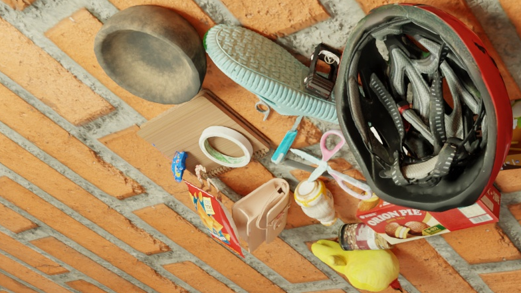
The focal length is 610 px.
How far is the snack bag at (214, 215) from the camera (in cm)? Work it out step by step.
Edges: (195, 185), (240, 257)
Real span ≈ 16.1 cm
Span in the image = √((240 - 195)² + (257 - 185)²) = 85 px
Distance from the camera = focal length × real span / span in the image = 610 × 16.1 / 85 = 115.5 cm
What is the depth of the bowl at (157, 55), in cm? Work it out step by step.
Edges: (95, 54), (205, 55)
Real span ≈ 16.3 cm
Span in the image = √((205 - 95)² + (55 - 54)²) = 110 px
Distance from the camera = focal length × real span / span in the image = 610 × 16.3 / 110 = 90.4 cm
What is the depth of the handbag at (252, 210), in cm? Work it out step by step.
Edges: (200, 188), (289, 188)
Real span ≈ 17.6 cm
Span in the image = 289 - 200 = 89 px
Distance from the camera = focal length × real span / span in the image = 610 × 17.6 / 89 = 120.6 cm
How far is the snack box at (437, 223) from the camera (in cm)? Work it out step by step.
Edges: (355, 215), (500, 201)
Real span ≈ 25.9 cm
Span in the image = √((500 - 355)² + (215 - 201)²) = 146 px
Distance from the camera = focal length × real span / span in the image = 610 × 25.9 / 146 = 108.2 cm
